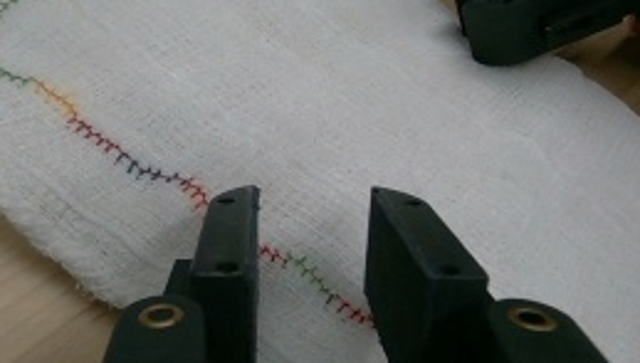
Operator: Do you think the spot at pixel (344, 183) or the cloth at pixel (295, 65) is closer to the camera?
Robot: the spot at pixel (344, 183)
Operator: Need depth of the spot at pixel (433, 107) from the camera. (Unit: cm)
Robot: 15.1 centimetres
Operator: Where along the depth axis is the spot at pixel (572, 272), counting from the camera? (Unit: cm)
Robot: 12.8 centimetres
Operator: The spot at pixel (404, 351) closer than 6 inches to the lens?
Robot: yes
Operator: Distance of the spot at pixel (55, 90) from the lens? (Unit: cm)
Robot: 10.7 centimetres
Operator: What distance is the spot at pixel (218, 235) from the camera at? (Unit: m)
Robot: 0.079 metres
